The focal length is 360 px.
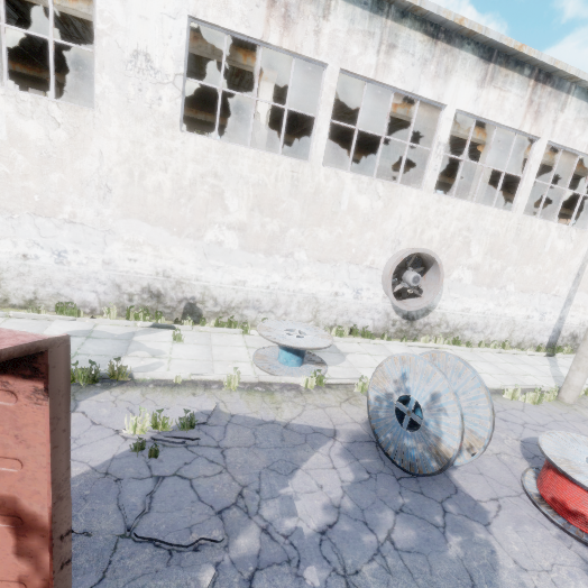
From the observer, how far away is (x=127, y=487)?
482cm

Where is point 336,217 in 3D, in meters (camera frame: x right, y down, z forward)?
(1.39, -2.44, 11.76)

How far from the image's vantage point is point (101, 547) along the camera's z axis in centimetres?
397

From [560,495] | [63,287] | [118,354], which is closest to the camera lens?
[560,495]

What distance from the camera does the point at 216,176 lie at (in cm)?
1061

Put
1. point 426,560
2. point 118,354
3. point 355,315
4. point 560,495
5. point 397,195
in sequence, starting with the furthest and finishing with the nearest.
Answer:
point 355,315, point 397,195, point 118,354, point 560,495, point 426,560

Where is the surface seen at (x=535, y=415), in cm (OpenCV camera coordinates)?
(649, 327, 908)

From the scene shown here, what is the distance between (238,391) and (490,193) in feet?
101

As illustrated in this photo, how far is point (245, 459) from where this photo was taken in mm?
5759

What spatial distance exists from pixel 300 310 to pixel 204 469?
7.39m

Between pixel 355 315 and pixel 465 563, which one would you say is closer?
pixel 465 563

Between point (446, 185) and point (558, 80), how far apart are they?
68.1 feet

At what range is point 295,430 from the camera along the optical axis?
6765 millimetres

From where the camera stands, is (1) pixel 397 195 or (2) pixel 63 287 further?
(1) pixel 397 195

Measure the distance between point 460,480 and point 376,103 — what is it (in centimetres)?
1316

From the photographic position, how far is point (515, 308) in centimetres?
1463

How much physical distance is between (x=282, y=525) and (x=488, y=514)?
3.38 meters

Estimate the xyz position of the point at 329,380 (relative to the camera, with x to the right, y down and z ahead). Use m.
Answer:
(0.90, 2.21, 8.85)

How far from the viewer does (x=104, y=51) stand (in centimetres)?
933

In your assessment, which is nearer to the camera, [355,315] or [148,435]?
[148,435]

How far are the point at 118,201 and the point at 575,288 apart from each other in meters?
17.9

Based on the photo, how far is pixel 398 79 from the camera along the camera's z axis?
11.1 m

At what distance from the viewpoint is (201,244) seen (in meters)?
11.0
